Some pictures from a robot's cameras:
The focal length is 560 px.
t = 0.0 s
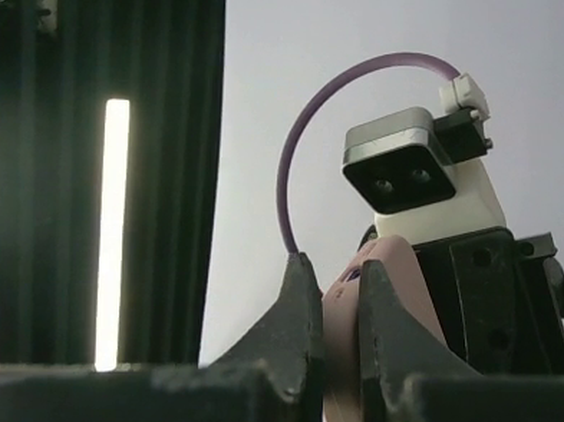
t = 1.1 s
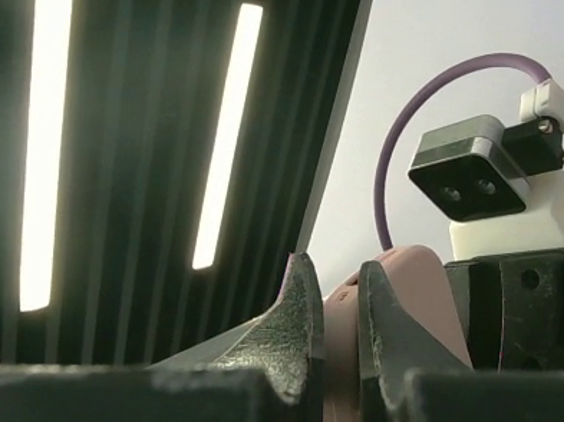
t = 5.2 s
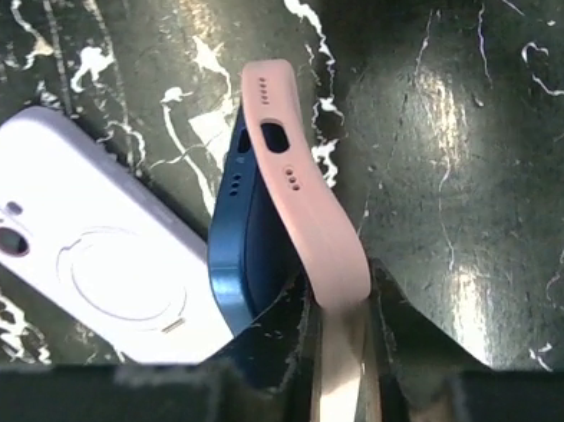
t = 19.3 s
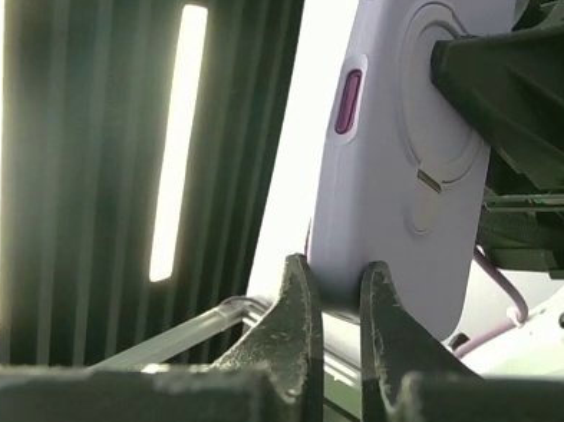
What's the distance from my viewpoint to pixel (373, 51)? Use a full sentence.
In camera coordinates, pixel (373, 51) has a depth of 14.4 cm.
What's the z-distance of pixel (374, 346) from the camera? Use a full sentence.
The distance between the lens and pixel (374, 346) is 8.7 cm.
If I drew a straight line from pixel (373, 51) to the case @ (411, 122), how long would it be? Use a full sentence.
The distance separating pixel (373, 51) and the case @ (411, 122) is roughly 2.4 cm.
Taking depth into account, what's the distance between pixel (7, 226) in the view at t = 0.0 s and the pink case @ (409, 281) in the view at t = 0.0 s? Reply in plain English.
Straight-line distance, pixel (7, 226) in the view at t = 0.0 s to the pink case @ (409, 281) in the view at t = 0.0 s: 194.7 cm.
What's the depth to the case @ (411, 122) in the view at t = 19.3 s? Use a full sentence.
The distance between the lens and the case @ (411, 122) in the view at t = 19.3 s is 15.6 cm.
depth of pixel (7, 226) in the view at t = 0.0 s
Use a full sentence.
Pixel (7, 226) in the view at t = 0.0 s sits 190.9 cm from the camera.
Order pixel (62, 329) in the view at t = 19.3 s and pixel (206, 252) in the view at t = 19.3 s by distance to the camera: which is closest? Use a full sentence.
Between pixel (62, 329) in the view at t = 19.3 s and pixel (206, 252) in the view at t = 19.3 s, the one closer to the camera is pixel (62, 329) in the view at t = 19.3 s.
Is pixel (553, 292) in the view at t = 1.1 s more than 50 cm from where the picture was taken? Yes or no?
No.
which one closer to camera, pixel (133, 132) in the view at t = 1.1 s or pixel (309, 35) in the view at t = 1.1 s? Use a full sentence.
Of pixel (133, 132) in the view at t = 1.1 s and pixel (309, 35) in the view at t = 1.1 s, the one in front from the camera's view is pixel (133, 132) in the view at t = 1.1 s.
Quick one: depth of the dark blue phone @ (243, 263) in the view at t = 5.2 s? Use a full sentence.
The z-distance from the camera to the dark blue phone @ (243, 263) in the view at t = 5.2 s is 11.5 cm.
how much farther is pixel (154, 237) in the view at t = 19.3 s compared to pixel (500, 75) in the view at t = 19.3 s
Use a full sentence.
Subtracting the depth of pixel (500, 75) in the view at t = 19.3 s from that of pixel (154, 237) in the view at t = 19.3 s gives 214.8 cm.
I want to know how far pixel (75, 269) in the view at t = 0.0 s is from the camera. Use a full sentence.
Pixel (75, 269) in the view at t = 0.0 s has a depth from the camera of 215.9 cm.
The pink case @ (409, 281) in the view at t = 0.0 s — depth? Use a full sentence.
The pink case @ (409, 281) in the view at t = 0.0 s lies at roughly 18.9 cm from the camera.
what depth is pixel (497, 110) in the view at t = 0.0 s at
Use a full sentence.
The scene depth at pixel (497, 110) in the view at t = 0.0 s is 75.2 cm.
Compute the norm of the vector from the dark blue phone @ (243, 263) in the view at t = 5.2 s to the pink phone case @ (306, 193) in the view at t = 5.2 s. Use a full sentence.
The pink phone case @ (306, 193) in the view at t = 5.2 s lies at a distance from the dark blue phone @ (243, 263) in the view at t = 5.2 s of about 1.9 cm.
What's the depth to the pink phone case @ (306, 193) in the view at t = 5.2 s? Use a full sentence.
Along the camera's viewing axis, the pink phone case @ (306, 193) in the view at t = 5.2 s is 11.3 cm out.
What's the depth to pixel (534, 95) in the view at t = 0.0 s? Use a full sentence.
The z-distance from the camera to pixel (534, 95) in the view at t = 0.0 s is 72.0 cm.
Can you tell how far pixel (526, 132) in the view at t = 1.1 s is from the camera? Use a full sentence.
Measured from the camera, pixel (526, 132) in the view at t = 1.1 s is 21.3 cm away.
